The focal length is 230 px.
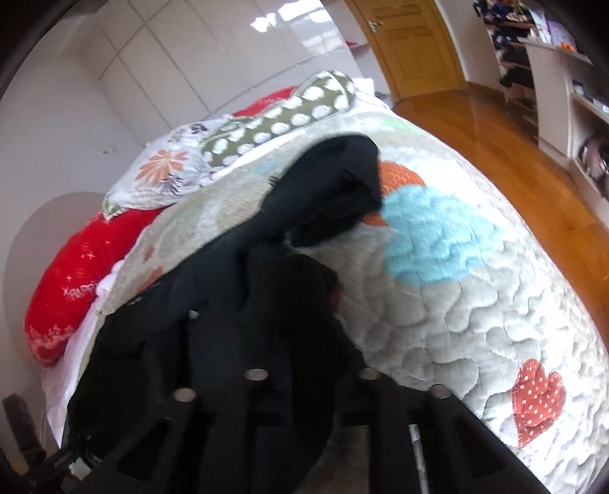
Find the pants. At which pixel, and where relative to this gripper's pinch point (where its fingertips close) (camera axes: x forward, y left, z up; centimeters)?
(304, 212), offset (1.7, 0.2, 7.2)

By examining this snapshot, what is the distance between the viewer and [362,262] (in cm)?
14.0

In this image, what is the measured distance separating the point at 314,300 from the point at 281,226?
56 millimetres

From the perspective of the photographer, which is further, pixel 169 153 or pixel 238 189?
pixel 169 153

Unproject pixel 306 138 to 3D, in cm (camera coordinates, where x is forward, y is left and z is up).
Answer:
(36.5, -0.2, 22.7)

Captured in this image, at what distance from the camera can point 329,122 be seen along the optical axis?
14.76 inches

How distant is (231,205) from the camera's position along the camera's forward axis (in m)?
0.32

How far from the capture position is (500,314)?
0.282 ft

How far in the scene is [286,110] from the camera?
42.3 centimetres

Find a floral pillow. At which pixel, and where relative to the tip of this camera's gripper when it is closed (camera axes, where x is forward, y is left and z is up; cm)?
(159,170), offset (42.7, 43.6, 33.1)

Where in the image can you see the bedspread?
(437, 303)

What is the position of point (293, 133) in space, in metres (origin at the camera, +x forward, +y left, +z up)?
(0.437, 0.026, 0.287)

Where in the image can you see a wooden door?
(410, 42)

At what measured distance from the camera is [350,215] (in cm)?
14.8

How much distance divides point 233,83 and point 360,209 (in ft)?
6.71

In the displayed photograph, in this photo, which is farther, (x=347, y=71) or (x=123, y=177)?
(x=347, y=71)

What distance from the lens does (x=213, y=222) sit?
0.32 m

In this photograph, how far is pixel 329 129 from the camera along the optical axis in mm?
345

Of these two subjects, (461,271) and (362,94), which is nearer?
(461,271)

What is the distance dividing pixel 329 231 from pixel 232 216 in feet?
0.58

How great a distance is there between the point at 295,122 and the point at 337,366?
19.56 inches

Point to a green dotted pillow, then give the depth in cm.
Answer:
[281,117], 43.6 cm
